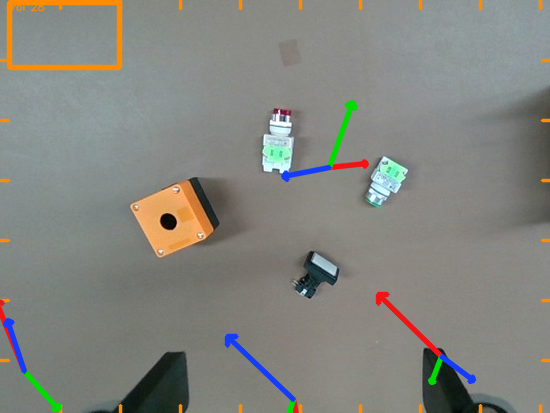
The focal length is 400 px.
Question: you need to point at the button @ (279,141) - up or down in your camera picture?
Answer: up

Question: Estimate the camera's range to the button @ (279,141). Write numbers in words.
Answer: fifty-one centimetres

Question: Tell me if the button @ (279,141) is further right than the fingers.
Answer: no

